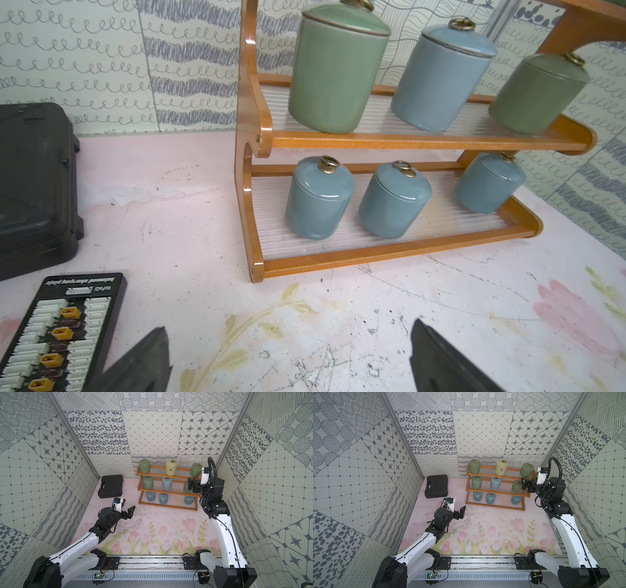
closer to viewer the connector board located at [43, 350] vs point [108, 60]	the connector board located at [43, 350]
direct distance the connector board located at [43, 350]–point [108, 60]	37.3 cm
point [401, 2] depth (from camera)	53.3 cm
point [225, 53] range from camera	43.4 cm
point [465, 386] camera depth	7.1 cm
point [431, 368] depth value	8.6 cm
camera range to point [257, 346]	24.4 cm
